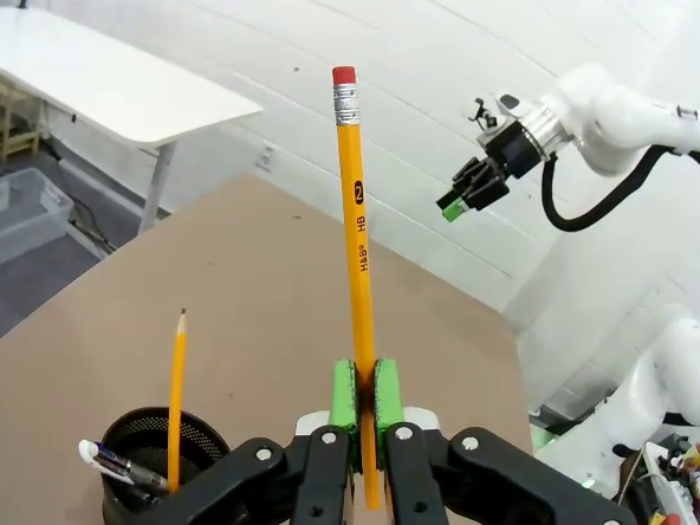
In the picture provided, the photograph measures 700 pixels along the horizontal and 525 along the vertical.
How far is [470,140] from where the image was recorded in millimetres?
1554

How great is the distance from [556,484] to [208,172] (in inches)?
77.74

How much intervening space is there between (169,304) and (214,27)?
158.2 cm

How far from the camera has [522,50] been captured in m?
1.363

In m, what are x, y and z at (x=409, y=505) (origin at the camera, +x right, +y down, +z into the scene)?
(0.012, 0.050, 0.079)

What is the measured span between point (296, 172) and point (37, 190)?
121.9 cm

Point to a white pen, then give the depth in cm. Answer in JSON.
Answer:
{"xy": [115, 462], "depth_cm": 19.7}

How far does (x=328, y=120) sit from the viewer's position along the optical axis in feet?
5.425

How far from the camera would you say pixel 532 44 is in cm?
134.5

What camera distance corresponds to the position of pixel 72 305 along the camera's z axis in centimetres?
36.3

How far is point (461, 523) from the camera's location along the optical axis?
1.216 feet

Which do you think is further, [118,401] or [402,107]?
[402,107]

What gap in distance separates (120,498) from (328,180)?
1.639 m

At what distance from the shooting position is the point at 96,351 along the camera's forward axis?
34.0 centimetres

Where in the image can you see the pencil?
(356,250)

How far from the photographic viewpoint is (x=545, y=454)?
2.331 ft

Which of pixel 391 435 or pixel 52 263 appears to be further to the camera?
pixel 52 263

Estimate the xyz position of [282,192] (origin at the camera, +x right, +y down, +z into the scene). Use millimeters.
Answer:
(-123, -127, 761)

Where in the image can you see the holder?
[162, 452]

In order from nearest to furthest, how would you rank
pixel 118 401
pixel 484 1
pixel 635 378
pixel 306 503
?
pixel 306 503 < pixel 118 401 < pixel 635 378 < pixel 484 1
